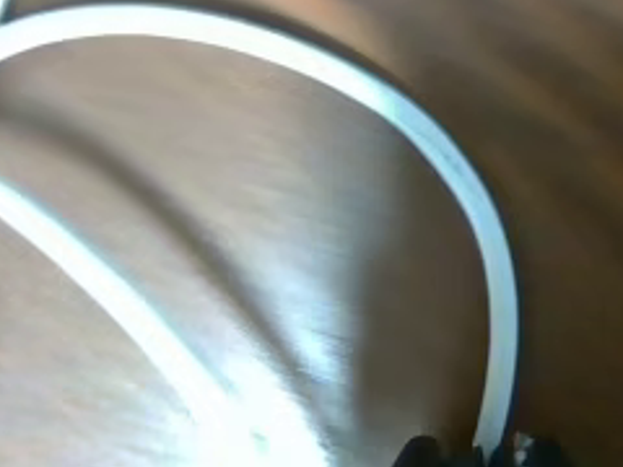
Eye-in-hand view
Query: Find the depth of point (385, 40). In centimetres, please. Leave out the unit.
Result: 9.3
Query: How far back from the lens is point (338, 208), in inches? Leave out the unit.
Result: 3.9
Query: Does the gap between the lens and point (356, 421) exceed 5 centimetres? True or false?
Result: True
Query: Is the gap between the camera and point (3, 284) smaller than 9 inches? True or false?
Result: True
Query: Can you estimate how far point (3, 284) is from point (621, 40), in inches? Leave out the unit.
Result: 3.2
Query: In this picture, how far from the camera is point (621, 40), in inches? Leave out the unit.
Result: 3.3
